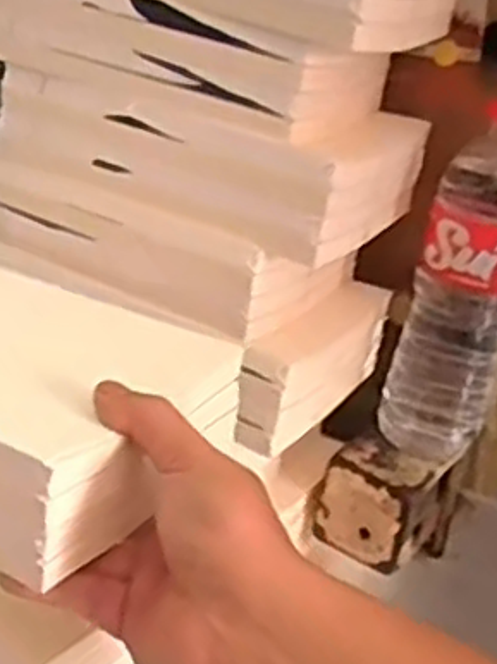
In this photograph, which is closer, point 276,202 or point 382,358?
point 276,202

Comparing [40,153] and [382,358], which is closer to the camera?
[40,153]

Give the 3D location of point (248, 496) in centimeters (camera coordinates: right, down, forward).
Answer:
(0.0, 6.5, 40.6)

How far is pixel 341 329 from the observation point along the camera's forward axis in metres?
0.632

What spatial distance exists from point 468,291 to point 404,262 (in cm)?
6.1

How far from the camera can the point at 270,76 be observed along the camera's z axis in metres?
0.495

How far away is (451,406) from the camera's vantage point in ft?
2.079

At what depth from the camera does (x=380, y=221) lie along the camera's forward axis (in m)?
0.577

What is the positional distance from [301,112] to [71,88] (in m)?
0.140

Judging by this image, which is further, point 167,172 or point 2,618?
point 167,172

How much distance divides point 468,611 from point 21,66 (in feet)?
1.493

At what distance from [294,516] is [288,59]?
0.959 ft

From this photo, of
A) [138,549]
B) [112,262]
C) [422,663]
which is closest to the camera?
[422,663]

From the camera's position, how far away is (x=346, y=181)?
50.7 centimetres

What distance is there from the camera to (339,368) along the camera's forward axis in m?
0.624

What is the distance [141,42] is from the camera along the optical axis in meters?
0.521

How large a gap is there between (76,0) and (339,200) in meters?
0.183

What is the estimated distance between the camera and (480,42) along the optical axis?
1.987 feet

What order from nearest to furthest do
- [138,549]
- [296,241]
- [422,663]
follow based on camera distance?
[422,663] → [138,549] → [296,241]

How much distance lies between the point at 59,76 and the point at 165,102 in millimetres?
70

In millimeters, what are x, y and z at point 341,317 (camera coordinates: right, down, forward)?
(60, -10, 636)

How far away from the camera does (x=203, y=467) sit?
0.410 meters

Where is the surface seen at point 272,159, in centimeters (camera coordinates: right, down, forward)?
(1.3, -9.0, 51.1)
